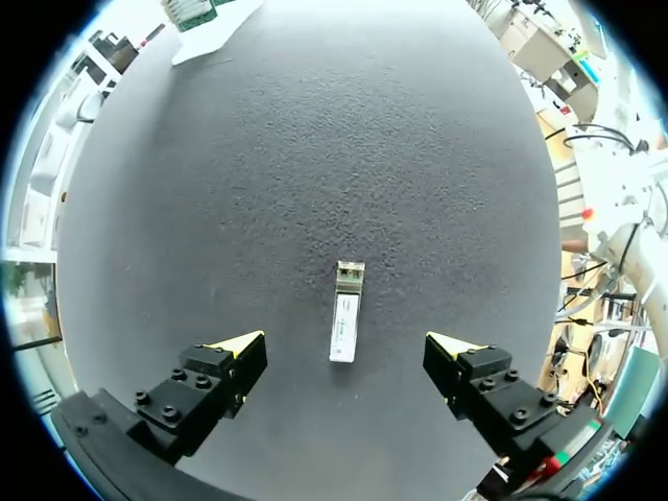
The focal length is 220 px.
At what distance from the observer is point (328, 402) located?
115mm

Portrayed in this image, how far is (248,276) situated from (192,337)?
0.063 meters

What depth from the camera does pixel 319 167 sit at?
12.7cm

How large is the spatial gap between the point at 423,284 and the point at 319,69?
0.606 ft

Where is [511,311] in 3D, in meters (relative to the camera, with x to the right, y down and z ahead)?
(0.127, 0.043, 0.126)

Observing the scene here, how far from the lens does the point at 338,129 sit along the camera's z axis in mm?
129

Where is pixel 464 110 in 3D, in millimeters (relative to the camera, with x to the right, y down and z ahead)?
(104, -125, 137)

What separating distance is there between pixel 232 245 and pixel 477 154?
0.607ft

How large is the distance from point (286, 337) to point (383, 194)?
4.02 inches

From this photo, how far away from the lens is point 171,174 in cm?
12.1

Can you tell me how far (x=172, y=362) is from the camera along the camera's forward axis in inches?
4.34

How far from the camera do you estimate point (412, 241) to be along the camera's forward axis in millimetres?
126

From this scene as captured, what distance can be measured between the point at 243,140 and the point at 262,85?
0.195 ft

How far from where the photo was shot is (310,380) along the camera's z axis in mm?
116

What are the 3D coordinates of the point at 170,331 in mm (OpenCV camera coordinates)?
(-123, 54, 113)

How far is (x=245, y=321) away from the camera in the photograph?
4.62 inches

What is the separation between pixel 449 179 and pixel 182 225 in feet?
0.606

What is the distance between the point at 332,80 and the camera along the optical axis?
0.132 metres
